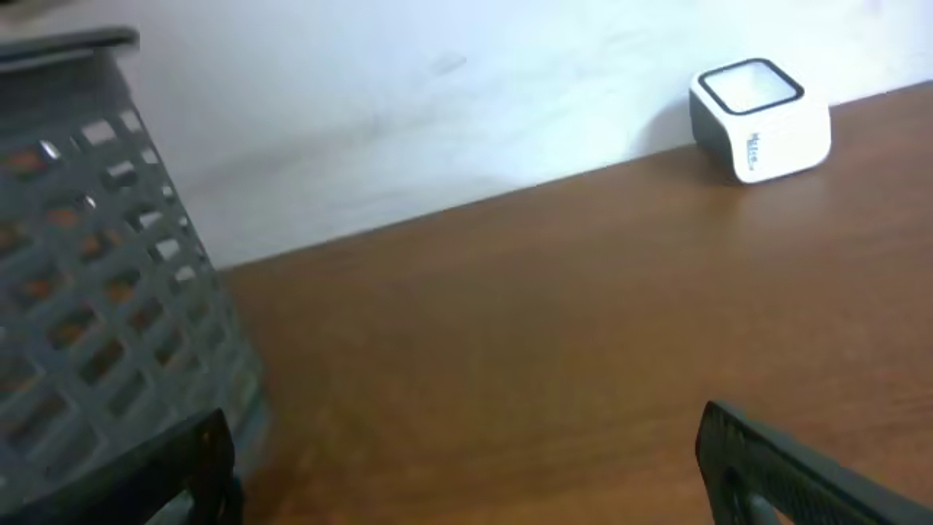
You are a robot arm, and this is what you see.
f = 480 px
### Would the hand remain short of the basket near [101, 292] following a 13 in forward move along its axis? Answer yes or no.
No.

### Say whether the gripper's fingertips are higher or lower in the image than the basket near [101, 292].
Lower.

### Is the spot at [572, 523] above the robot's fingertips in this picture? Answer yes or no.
No.

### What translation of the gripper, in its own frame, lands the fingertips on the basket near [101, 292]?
18.6 cm left / 4.6 cm down / 13.7 cm forward.

